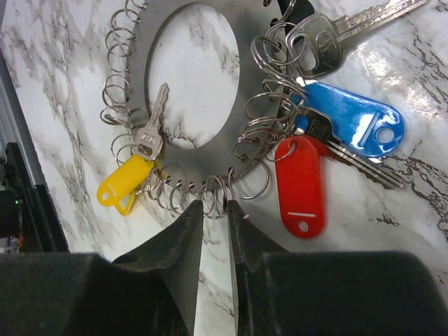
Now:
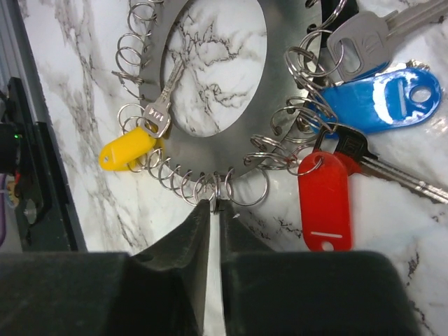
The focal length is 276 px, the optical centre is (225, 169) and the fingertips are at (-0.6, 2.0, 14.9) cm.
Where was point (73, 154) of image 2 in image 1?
[70, 221]
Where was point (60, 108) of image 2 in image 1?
[55, 176]
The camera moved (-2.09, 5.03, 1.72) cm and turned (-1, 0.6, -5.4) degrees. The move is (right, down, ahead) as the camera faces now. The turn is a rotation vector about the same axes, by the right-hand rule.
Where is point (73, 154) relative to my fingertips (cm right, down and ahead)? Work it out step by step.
Match in image 1: (70, 221)
Lens distortion: small
With the camera's turn undone = (70, 221) rotated by (1, -0.6, 5.4) degrees = (63, 201)
Shift in y = 201 - 154 = 47 px
Pixels from centre = 201 - 169 = 32 px
Depth = (focal length * move down - pixels from centre * move ahead) / shift = (276 * 5.03 - 32 * 1.72) / 47 = (1388.28 - 55.04) / 47 = 1333.24 / 47 = 28.4 cm
Right of the camera: about -15.9 cm
Down from the camera: about -1.6 cm
Offset = (right, down, depth) - fingertips = (-15.9, -1.6, 28.4) - (-0.6, 2.0, 14.9) = (-15.3, -3.6, 13.5) cm
Between the fingers? no
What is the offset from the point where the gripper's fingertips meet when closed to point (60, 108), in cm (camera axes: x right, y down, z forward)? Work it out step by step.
Match in image 1: (55, 176)
Lens distortion: small
With the camera's turn undone = (55, 176) rotated by (1, -0.6, 5.4) degrees = (51, 155)
Shift in y = 155 - 108 = 47 px
Pixels from centre = 155 - 169 = -14 px
Depth = (focal length * move down - pixels from centre * move ahead) / shift = (276 * 5.03 - (-14) * 1.72) / 47 = (1388.28 - (-24.08)) / 47 = 1412.36 / 47 = 30.1 cm
Right of the camera: about -18.3 cm
Down from the camera: about -6.8 cm
Offset = (right, down, depth) - fingertips = (-18.3, -6.8, 30.1) - (-0.6, 2.0, 14.9) = (-17.7, -8.8, 15.2) cm
Between the fingers? no
